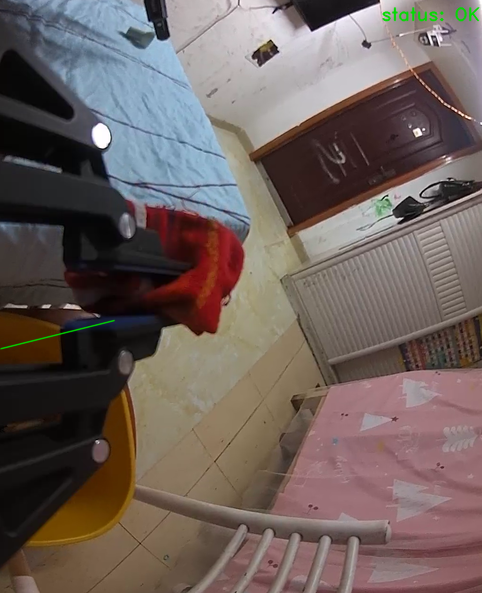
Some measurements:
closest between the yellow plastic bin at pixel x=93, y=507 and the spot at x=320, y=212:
The yellow plastic bin at pixel x=93, y=507
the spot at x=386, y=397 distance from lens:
127cm
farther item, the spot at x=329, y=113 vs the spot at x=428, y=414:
The spot at x=329, y=113
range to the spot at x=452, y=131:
169cm
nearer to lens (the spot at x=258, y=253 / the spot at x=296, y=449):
The spot at x=296, y=449
